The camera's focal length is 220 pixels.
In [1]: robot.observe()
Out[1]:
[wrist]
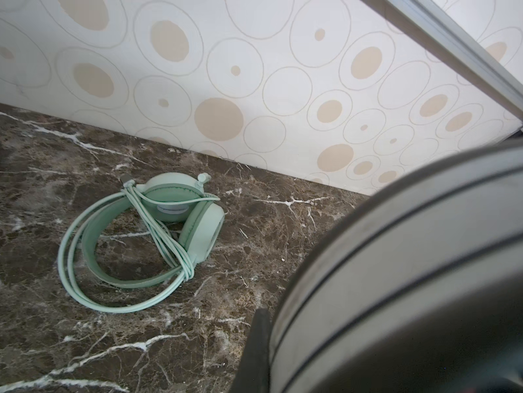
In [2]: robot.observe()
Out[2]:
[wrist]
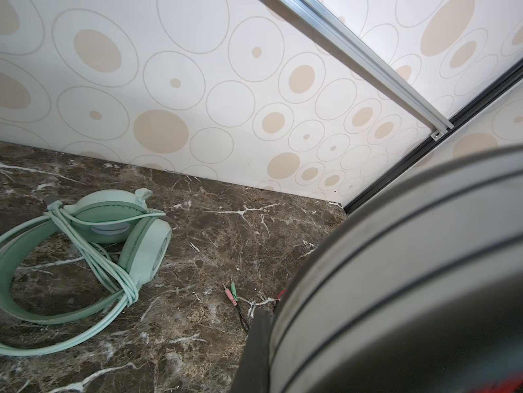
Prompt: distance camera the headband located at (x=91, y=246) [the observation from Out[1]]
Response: about 13.2 inches

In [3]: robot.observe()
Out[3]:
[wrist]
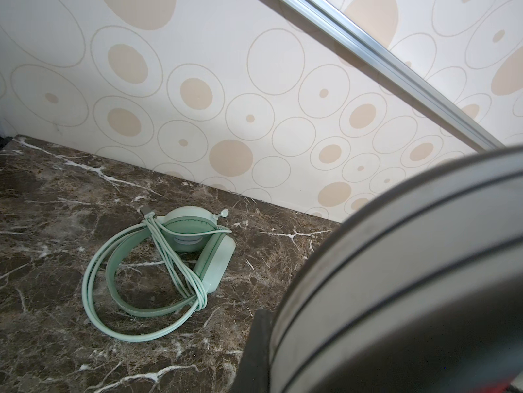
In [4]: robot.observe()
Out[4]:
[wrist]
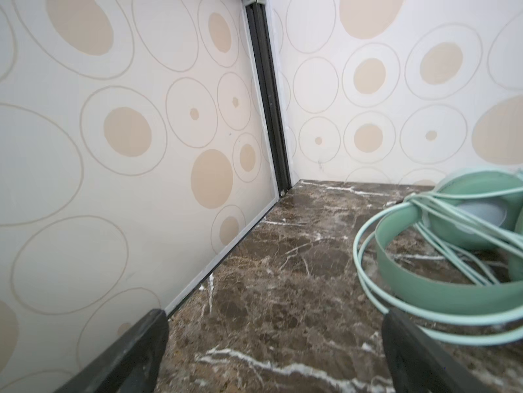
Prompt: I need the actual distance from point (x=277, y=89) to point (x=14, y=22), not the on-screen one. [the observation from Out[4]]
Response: about 16.3 inches

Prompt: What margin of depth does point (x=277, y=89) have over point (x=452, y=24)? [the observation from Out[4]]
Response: about 7.8 inches

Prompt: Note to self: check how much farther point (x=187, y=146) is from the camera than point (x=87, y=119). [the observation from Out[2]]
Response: about 3.8 inches

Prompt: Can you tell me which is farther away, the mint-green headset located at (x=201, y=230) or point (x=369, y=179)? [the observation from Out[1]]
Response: point (x=369, y=179)

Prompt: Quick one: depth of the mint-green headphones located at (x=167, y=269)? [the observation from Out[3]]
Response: about 16.3 inches

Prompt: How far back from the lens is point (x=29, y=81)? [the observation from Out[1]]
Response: about 15.8 inches

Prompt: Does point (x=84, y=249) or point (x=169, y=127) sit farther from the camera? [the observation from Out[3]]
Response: point (x=169, y=127)

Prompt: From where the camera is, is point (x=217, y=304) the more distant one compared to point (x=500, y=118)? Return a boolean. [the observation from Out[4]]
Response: false

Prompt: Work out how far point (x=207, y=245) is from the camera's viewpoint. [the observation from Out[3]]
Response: about 15.1 inches

